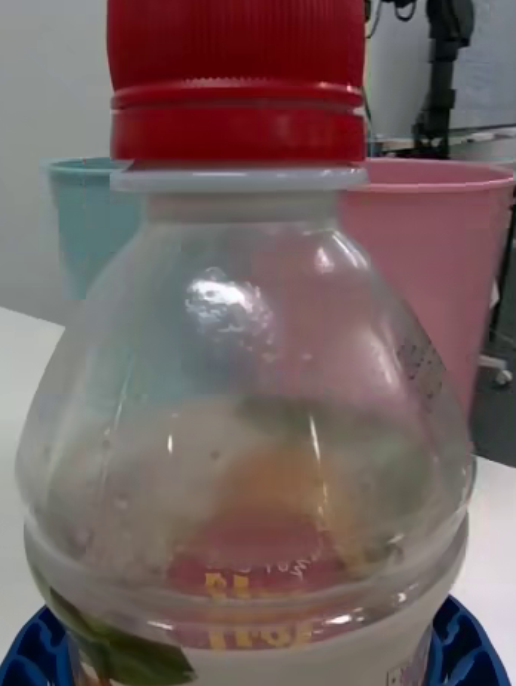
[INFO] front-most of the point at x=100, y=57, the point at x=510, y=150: point at x=100, y=57
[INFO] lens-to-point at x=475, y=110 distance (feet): 11.6
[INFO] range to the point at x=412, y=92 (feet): 10.6
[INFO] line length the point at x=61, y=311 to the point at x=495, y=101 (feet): 10.6
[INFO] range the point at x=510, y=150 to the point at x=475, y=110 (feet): 2.6
